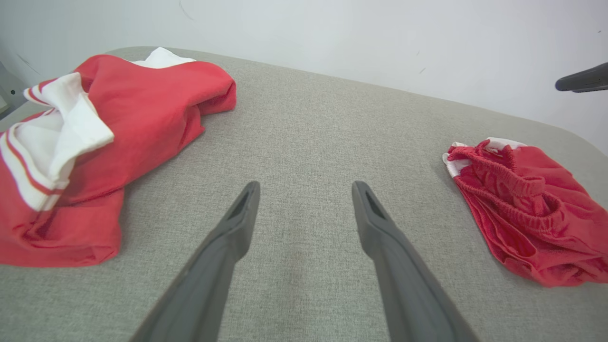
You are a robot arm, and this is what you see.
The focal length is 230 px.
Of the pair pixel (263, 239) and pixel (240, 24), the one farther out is pixel (240, 24).
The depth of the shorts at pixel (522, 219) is 19.0 cm.
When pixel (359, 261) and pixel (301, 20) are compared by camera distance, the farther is pixel (301, 20).
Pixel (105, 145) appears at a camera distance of 15.2 cm.
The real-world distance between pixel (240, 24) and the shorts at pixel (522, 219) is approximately 57.6 cm.
